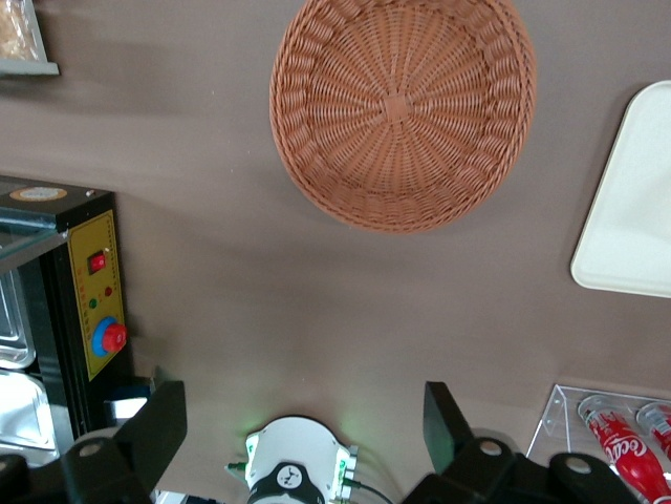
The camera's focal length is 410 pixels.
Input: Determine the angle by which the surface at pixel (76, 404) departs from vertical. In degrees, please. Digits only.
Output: 56
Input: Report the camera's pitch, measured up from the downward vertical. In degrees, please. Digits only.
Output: 23
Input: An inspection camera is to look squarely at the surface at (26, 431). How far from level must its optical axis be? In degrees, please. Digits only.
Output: 88
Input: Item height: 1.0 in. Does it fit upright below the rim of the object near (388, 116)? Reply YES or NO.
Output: YES
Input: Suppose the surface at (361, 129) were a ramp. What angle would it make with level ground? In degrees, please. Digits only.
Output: 1
